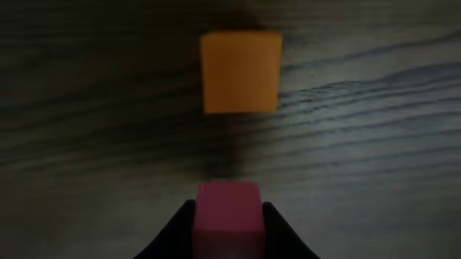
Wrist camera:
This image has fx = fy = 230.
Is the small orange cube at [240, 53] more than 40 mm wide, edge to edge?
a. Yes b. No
b

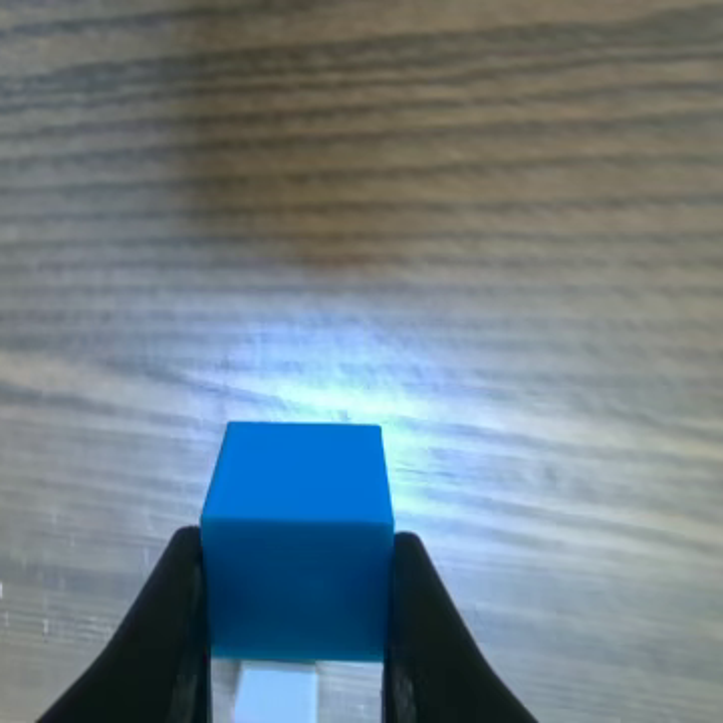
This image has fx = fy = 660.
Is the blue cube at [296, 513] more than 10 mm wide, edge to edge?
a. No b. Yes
b

